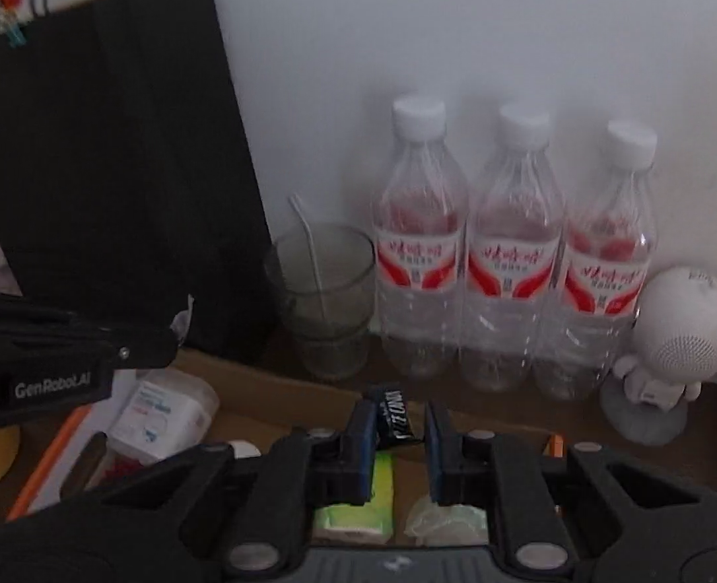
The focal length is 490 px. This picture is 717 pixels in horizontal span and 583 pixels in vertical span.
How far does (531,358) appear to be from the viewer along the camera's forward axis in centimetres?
35.9

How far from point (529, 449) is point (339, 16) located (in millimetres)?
290

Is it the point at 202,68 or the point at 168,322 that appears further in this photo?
the point at 168,322

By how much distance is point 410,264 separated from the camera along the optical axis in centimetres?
32.4

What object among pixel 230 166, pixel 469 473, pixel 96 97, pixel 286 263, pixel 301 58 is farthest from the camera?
pixel 286 263

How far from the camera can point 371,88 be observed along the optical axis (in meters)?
0.311

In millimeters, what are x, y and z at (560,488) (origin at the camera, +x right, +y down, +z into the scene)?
(38, 38, 82)

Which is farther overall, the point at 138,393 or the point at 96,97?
the point at 138,393

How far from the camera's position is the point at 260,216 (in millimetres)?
404

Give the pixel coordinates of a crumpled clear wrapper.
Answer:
[444,521]

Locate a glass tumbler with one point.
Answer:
(325, 303)

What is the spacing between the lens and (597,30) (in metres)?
0.236

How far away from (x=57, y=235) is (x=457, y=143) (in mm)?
317

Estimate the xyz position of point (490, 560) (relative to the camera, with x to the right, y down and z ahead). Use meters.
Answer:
(0.016, 0.034, 0.054)

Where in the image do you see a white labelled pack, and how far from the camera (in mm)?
[164,412], 347 mm

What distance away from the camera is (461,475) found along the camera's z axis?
0.090 m

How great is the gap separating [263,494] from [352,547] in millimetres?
20

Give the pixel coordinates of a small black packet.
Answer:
(395, 412)

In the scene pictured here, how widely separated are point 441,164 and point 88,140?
224mm

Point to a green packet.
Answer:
[374, 516]

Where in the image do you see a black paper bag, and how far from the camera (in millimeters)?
(107,164), 271 millimeters

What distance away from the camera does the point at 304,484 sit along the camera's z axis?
0.078 metres

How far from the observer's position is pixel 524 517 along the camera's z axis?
2.49 inches
